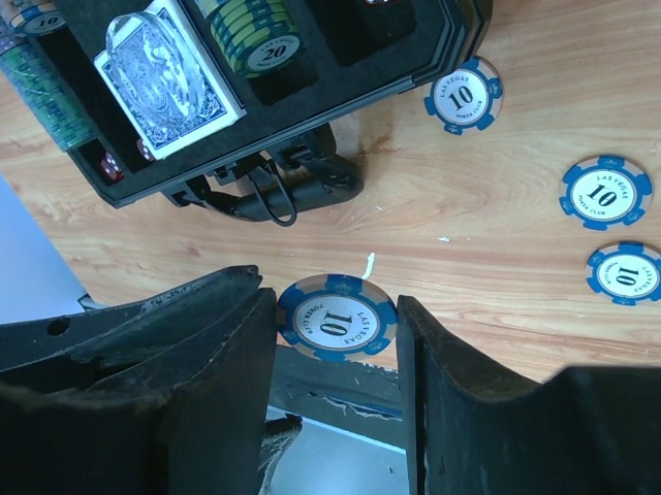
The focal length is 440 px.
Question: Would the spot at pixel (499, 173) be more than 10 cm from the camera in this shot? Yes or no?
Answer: yes

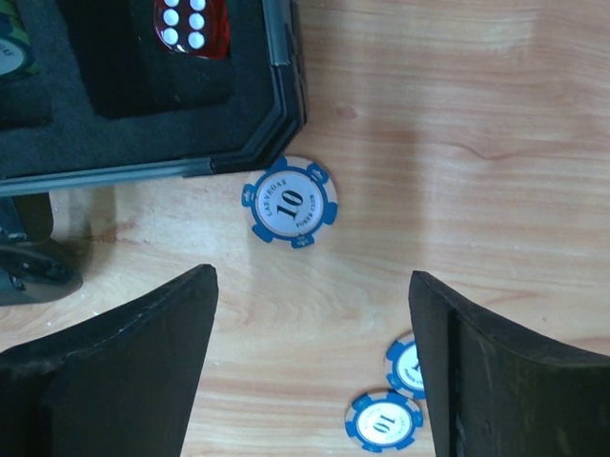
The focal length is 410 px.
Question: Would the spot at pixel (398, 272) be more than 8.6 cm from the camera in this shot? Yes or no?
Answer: yes

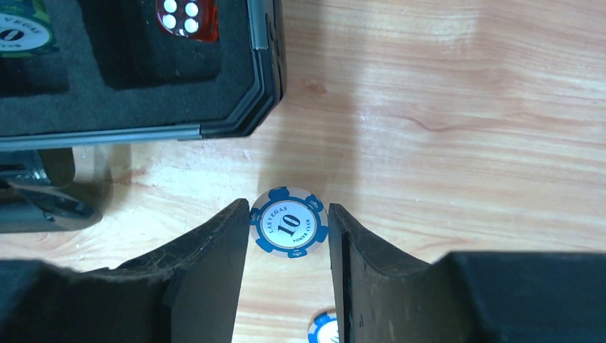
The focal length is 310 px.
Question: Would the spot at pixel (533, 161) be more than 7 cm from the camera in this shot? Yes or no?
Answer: yes

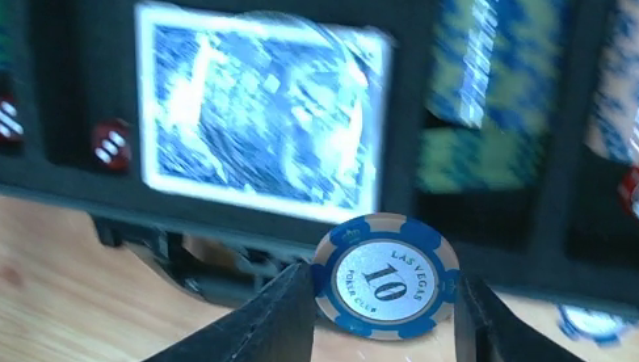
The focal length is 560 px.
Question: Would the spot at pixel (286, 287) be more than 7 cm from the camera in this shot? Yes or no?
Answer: yes

